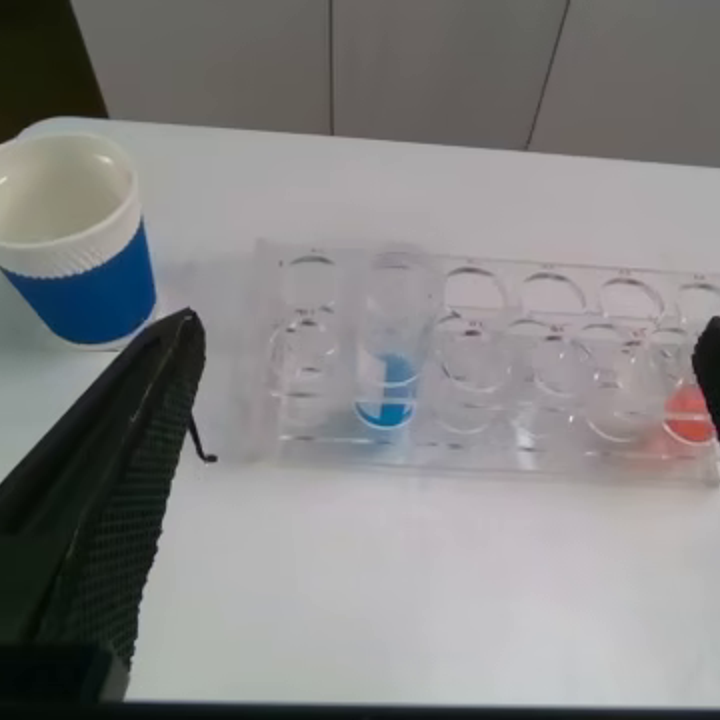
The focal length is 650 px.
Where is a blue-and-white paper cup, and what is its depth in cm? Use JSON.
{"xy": [47, 203], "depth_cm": 29.8}
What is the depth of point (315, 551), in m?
0.290
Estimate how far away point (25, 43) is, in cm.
173.9
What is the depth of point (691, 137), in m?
1.039
